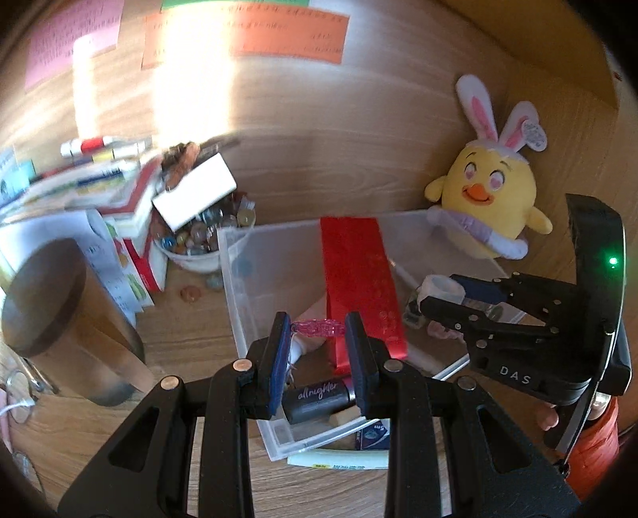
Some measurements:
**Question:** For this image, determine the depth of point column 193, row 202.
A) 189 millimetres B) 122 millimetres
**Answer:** A)

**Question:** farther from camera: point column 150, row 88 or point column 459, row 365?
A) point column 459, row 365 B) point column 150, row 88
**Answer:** B)

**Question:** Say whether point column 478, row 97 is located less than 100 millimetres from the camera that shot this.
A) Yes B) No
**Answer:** B)

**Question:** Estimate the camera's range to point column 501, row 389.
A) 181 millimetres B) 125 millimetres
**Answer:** A)

